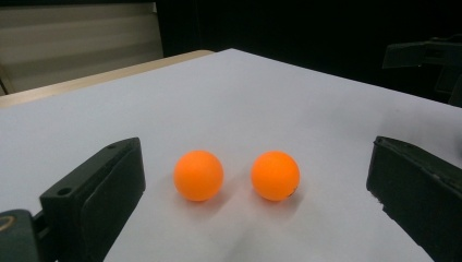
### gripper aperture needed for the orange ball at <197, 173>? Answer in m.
0.037 meters

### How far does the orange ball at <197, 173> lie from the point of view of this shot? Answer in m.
0.176 meters

